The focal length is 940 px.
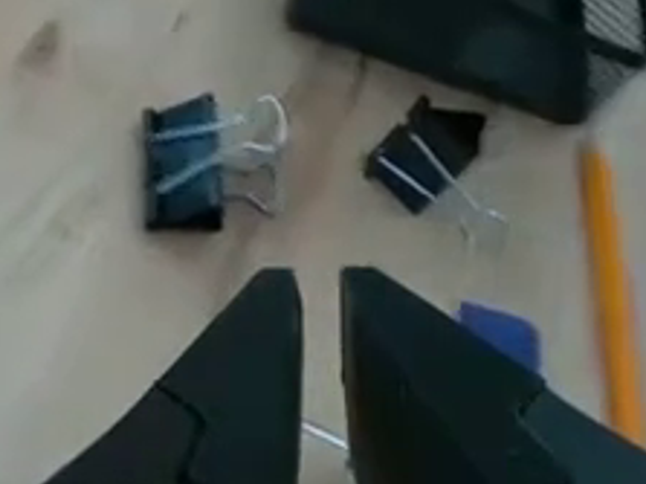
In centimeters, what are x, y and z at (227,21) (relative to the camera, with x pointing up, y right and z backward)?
(6.5, -2.8, -27.1)

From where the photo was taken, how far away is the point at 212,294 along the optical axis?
0.232 metres

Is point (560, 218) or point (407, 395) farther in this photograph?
point (560, 218)

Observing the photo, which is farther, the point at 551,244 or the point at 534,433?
the point at 551,244

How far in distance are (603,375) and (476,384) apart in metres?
0.205

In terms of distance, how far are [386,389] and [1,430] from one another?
13.8cm

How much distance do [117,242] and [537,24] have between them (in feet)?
0.467

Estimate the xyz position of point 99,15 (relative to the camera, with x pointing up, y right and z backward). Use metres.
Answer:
(0.063, -0.062, -0.253)

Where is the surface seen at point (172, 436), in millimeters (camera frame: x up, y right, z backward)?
(-14, -11, -67)

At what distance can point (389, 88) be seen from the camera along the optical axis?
0.937 ft

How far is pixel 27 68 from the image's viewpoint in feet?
0.776

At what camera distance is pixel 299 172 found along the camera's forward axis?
0.258 meters

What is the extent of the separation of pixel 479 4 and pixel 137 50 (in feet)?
0.337

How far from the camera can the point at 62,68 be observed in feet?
0.791

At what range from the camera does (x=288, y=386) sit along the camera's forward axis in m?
0.077

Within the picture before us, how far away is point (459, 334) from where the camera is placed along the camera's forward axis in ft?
0.293

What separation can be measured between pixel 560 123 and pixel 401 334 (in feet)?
0.770

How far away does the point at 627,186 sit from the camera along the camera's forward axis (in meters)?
0.308

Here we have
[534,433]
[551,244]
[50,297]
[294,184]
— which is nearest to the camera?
[534,433]

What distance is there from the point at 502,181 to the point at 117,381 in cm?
13.4

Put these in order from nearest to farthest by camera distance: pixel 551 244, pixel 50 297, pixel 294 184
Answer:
1. pixel 50 297
2. pixel 294 184
3. pixel 551 244

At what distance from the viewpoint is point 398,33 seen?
0.279m

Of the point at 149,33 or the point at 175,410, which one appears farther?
the point at 149,33
